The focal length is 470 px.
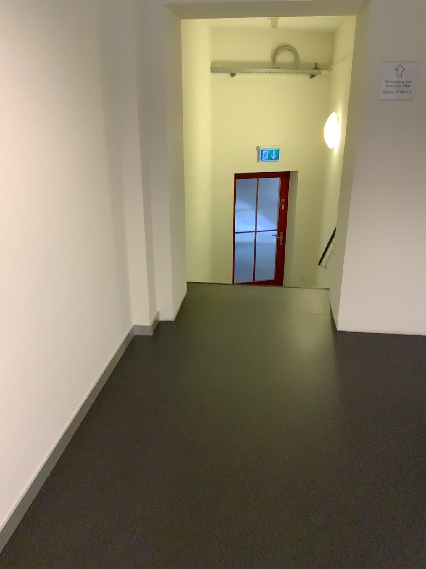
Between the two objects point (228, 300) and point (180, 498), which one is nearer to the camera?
point (180, 498)

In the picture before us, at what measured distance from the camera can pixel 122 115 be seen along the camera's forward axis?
286 cm

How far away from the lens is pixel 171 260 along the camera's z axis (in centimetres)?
357

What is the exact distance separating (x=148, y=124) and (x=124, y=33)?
1.85ft

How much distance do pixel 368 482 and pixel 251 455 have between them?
20.8 inches

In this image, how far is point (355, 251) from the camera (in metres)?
3.27

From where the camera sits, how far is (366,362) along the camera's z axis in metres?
3.06

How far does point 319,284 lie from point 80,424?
108 inches

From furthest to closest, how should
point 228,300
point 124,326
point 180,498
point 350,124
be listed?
point 228,300
point 124,326
point 350,124
point 180,498

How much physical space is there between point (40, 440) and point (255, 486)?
37.7 inches

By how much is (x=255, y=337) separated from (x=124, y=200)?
4.29ft

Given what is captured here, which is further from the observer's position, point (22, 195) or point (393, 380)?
point (393, 380)

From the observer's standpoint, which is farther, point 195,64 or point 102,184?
point 195,64

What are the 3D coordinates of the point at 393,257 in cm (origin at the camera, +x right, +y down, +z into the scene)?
(124, -14, 325)

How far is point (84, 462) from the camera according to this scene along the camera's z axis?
2189 millimetres

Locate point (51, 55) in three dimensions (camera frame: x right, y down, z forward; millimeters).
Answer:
(-683, -943, 2014)

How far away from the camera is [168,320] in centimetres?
360

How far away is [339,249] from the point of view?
3.29 meters

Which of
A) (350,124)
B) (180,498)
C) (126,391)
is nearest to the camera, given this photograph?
(180,498)

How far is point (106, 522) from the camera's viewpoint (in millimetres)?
1875

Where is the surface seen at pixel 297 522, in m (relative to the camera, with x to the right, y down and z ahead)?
(0.34, 0.97, 1.88)

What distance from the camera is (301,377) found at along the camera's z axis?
289cm

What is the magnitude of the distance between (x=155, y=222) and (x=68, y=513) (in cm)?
199
